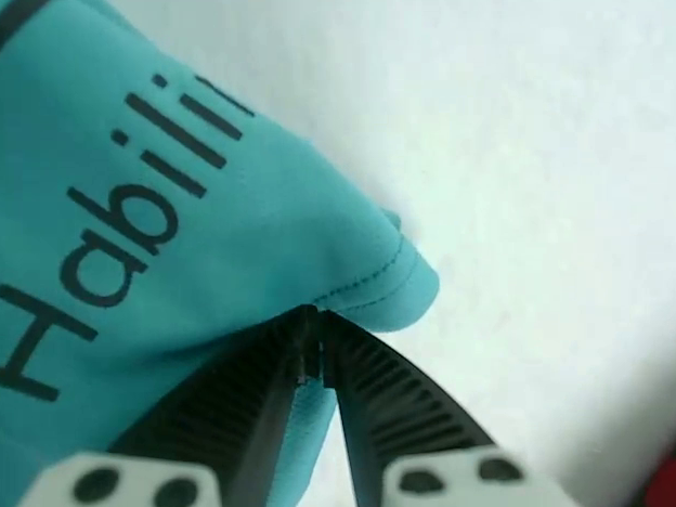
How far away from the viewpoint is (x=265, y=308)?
122 millimetres

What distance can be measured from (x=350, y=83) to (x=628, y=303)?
3.76 inches

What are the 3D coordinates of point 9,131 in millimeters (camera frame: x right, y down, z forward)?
(-68, -25, 103)

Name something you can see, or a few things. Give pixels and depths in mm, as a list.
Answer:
- teal shirt [152, 210]: 109 mm

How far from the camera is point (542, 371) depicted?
136 mm

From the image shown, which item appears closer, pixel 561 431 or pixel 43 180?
pixel 43 180

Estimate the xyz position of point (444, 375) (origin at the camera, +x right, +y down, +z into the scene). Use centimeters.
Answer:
(3.0, 3.4, 13.5)

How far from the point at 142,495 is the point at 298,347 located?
0.051 m

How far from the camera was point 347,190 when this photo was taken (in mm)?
113

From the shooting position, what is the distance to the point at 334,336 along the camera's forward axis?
0.115 m

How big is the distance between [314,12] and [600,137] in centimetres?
7.7

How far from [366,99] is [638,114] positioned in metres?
0.069

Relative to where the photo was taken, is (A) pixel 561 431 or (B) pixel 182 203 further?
(A) pixel 561 431

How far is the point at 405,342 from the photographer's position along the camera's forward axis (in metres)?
0.132

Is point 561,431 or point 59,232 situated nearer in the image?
point 59,232

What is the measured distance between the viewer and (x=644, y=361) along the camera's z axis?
0.451 ft

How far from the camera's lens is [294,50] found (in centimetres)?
11.4

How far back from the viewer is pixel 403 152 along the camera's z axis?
0.121 metres
